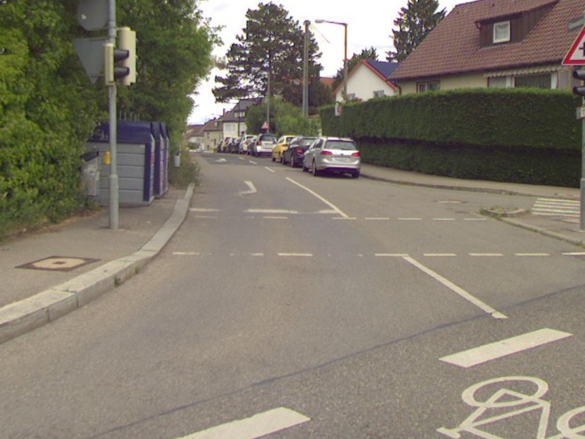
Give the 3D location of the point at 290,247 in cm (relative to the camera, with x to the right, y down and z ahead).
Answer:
(-4, 38, 1015)

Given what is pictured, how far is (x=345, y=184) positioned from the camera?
70.8 feet

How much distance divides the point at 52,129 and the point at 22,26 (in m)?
1.60

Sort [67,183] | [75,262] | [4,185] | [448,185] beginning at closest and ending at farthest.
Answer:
1. [75,262]
2. [4,185]
3. [67,183]
4. [448,185]

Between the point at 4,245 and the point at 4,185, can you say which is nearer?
the point at 4,245

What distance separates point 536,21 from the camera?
109 feet

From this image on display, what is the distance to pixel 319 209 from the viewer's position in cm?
1498

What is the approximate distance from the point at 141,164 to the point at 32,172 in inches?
149

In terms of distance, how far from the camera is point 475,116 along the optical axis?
24.0 meters

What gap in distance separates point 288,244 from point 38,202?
3761mm

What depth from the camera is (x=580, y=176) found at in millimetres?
22874

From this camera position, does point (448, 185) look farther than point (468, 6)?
No

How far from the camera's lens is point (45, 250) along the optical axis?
8558 millimetres

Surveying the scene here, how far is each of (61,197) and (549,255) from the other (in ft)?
25.2

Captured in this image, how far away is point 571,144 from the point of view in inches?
889

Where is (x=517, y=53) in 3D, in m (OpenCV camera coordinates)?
(10.28, -7.35, 32.31)

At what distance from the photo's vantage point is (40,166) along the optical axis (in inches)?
420

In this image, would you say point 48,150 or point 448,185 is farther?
point 448,185

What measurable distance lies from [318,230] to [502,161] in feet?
45.7

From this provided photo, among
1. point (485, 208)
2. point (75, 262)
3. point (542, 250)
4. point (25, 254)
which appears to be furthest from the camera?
point (485, 208)

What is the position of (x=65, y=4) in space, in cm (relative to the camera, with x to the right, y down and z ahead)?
(-400, -363, 1195)

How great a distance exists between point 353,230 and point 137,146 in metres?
4.88

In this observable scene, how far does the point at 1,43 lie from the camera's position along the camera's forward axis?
9.99 meters
